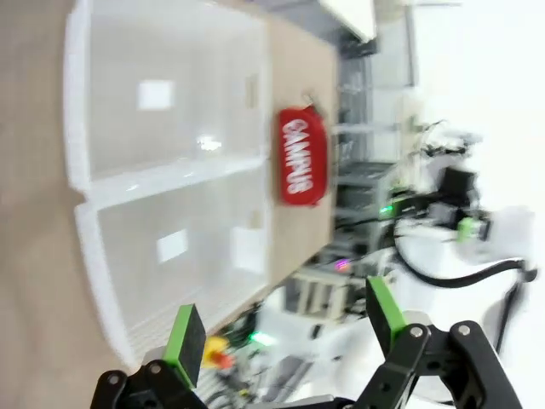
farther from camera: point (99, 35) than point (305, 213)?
no

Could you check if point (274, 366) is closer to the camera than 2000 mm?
yes

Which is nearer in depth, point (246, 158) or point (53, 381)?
point (53, 381)

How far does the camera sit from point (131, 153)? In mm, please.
349 mm

